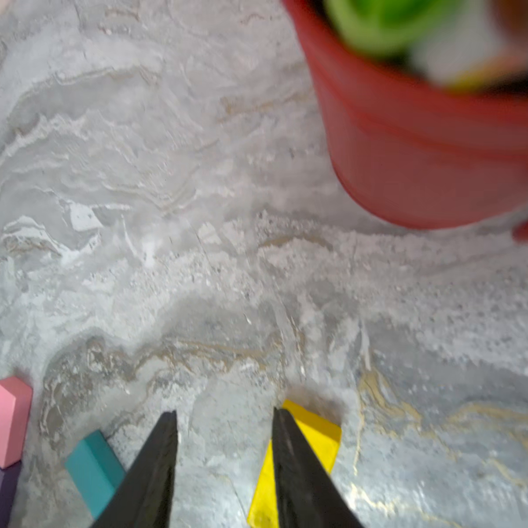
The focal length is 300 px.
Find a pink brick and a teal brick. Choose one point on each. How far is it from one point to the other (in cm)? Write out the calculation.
Pink brick: at (13, 393), depth ≈ 24.1 cm
Teal brick: at (96, 470), depth ≈ 19.8 cm
Gap in the image plane ≈ 9.1 cm
Depth gap = 24.1 − 19.8 = 4.3 cm
Distance = √(gap in the image plane² + depth gap²) = √(9.1² + 4.3²) = 10.1 cm
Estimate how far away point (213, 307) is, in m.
0.18
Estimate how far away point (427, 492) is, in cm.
13.4
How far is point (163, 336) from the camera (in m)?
0.20
